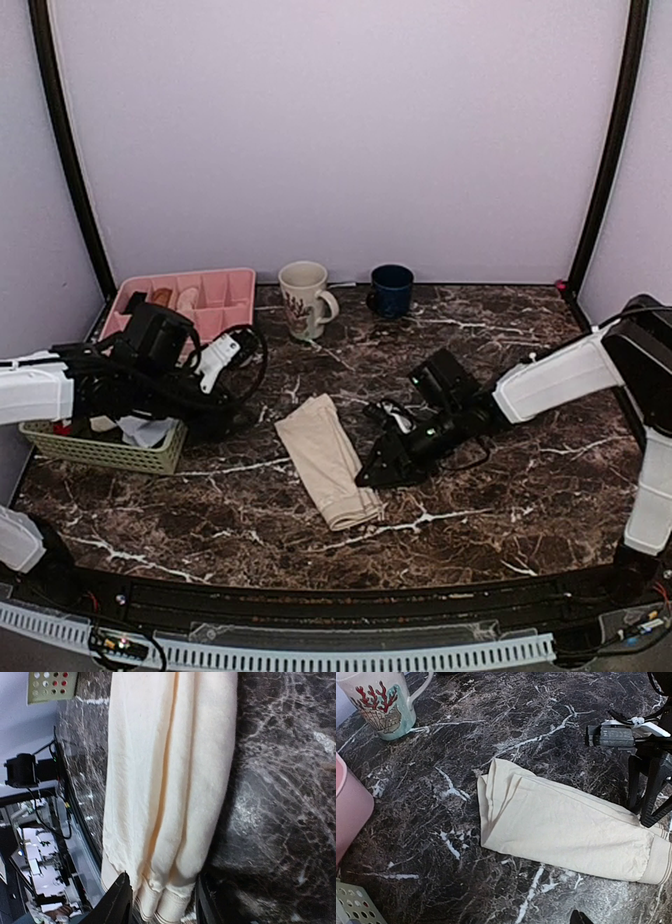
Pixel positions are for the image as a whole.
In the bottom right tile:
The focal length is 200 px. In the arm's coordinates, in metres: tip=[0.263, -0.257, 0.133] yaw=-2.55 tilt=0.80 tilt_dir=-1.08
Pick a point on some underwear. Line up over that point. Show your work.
Underwear: pixel (567, 828)
Where the gripper would land: (513, 907)
Offset right in the picture ≈ 0.060 m
Offset up in the picture ≈ 0.086 m
Picture right, in the arm's axes = (cos(yaw), sin(yaw)) = (cos(-2.55), sin(-2.55)) = (-0.830, -0.558)
Picture up, in the arm's axes = (-sin(yaw), cos(yaw)) = (0.558, -0.830)
Move = offset right * picture right + offset up * picture up = 0.060 * (-0.830, -0.558) + 0.086 * (0.558, -0.830) = (-0.002, -0.105) m
New position = tip + move = (0.263, -0.257) + (-0.002, -0.105) = (0.261, -0.362) m
Distance to move = sqrt((-0.002)^2 + (-0.105)^2) = 0.105 m
Lined up before the move (within 0.02 m)? 0.105 >= 0.02, so no
